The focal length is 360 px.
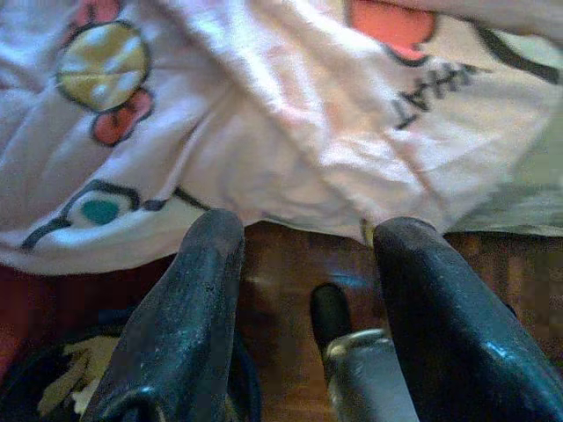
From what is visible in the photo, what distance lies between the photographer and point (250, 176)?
283mm

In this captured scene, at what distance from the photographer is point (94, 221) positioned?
0.981ft

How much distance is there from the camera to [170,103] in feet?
0.865

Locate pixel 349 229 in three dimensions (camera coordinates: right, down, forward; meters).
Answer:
(0.057, 0.017, 0.296)

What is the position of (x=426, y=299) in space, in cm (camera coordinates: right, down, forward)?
(2.8, 1.8, 6.9)

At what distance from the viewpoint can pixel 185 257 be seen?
0.073 meters

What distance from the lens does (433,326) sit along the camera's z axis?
2.61 inches

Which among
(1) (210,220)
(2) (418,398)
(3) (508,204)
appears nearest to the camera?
(2) (418,398)

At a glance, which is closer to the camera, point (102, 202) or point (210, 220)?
point (210, 220)

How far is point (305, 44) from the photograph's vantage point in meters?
0.236

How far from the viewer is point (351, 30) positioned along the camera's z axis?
0.770 ft

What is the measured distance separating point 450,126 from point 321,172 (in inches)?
3.77

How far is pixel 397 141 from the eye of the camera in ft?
0.821

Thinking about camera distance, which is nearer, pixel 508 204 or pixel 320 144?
pixel 320 144

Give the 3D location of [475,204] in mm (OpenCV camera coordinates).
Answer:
(155, -3, 282)

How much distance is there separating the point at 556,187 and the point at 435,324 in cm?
31.4

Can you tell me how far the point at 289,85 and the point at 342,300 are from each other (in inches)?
19.70

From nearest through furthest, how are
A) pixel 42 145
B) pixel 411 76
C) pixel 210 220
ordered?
pixel 210 220 → pixel 411 76 → pixel 42 145

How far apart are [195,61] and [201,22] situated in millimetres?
26

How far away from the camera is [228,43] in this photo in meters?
0.241

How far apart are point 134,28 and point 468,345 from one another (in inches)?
11.39

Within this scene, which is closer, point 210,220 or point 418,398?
point 418,398

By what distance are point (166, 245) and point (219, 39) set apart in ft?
0.597
